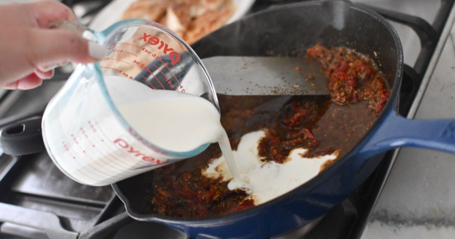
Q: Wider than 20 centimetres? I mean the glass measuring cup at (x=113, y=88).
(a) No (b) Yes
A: a
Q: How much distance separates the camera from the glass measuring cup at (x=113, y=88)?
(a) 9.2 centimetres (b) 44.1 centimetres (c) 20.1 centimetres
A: b
